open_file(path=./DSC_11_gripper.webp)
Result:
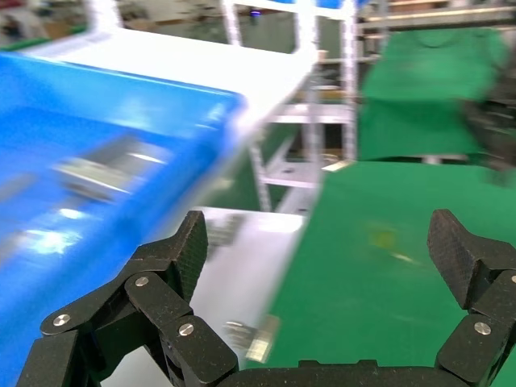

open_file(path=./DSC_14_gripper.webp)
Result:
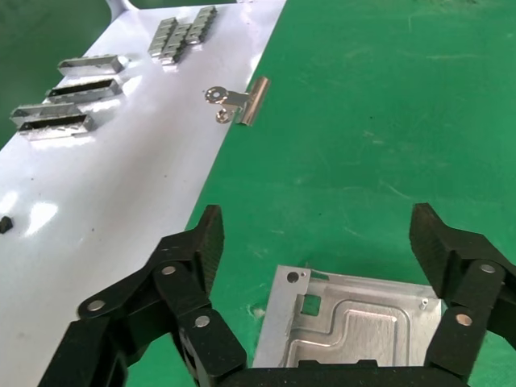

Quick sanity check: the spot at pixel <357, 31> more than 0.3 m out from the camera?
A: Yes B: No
A: Yes
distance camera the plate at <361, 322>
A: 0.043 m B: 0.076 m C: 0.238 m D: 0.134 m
C: 0.238 m
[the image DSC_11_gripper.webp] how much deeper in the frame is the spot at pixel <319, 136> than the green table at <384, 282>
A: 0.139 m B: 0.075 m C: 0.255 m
C: 0.255 m
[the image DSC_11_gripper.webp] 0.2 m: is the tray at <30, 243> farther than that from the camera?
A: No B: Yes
B: Yes
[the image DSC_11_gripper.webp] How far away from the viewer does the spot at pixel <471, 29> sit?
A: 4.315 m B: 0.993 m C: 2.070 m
C: 2.070 m
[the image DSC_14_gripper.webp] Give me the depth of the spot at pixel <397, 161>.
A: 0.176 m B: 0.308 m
B: 0.308 m
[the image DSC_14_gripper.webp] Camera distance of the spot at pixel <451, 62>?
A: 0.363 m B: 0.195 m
A: 0.363 m
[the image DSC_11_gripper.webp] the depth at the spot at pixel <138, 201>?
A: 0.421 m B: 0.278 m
B: 0.278 m
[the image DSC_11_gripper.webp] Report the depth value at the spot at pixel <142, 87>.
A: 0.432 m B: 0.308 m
A: 0.432 m
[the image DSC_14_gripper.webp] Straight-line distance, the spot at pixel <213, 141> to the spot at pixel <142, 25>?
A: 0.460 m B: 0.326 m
A: 0.460 m
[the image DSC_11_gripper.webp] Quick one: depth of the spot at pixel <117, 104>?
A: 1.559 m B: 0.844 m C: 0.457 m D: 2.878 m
C: 0.457 m
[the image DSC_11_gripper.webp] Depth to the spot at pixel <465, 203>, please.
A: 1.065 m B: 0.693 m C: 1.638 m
B: 0.693 m
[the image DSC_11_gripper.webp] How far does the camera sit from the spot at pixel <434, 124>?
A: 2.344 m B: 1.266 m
B: 1.266 m
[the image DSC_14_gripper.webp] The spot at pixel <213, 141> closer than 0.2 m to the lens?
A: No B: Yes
A: No
